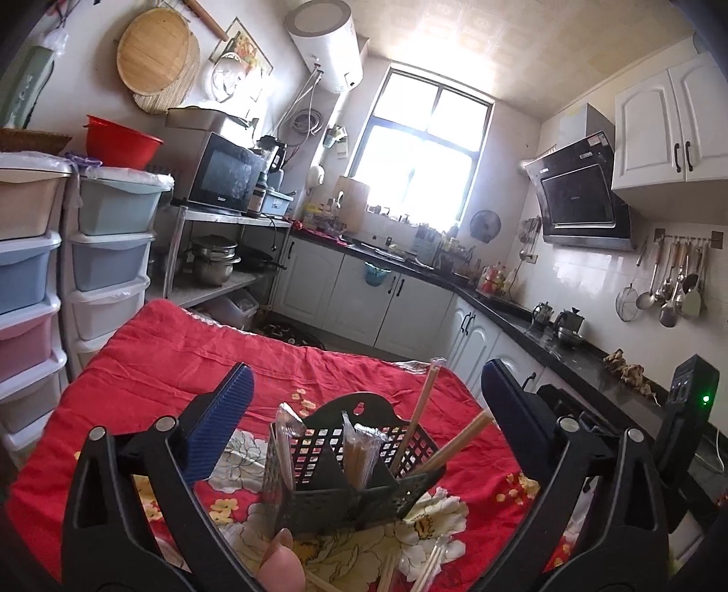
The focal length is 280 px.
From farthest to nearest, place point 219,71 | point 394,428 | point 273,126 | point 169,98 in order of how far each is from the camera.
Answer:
point 273,126
point 219,71
point 169,98
point 394,428

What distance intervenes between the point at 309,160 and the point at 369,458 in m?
2.264

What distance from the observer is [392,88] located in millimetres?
2318

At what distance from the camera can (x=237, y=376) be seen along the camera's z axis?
0.095m

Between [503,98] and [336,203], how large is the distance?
205.2 cm

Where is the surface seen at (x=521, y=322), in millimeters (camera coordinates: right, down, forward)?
(788, 158, 1239)

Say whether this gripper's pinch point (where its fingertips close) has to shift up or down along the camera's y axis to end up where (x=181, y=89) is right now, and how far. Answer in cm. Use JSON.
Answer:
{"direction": "up", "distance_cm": 88.2}

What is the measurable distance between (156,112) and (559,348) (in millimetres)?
1799

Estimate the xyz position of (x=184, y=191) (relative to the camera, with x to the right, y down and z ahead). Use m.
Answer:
(-0.602, -0.334, 0.767)

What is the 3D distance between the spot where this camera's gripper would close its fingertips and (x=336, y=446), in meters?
0.190

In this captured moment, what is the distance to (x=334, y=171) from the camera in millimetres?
2336

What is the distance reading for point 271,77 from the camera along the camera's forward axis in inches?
54.02

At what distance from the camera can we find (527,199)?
7.282 feet

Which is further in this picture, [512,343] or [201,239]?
[201,239]

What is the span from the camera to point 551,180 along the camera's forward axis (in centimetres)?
139.7

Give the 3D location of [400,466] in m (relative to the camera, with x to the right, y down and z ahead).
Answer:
(0.046, 0.216, 0.293)

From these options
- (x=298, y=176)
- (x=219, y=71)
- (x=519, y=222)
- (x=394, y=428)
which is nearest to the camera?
(x=394, y=428)

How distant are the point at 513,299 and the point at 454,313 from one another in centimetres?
65.1

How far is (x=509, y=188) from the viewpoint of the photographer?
7.477ft

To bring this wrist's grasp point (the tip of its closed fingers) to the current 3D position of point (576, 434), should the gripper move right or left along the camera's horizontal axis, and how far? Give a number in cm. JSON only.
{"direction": "right", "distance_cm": 6.4}

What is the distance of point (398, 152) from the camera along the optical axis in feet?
7.905

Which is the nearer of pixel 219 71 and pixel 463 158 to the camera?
pixel 219 71

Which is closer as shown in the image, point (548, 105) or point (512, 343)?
point (512, 343)

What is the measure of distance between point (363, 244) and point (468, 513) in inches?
84.59

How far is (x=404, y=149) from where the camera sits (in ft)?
7.880

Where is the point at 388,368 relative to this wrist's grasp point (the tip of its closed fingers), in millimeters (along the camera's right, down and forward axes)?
(62, 156, 539)

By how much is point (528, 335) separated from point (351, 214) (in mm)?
1821
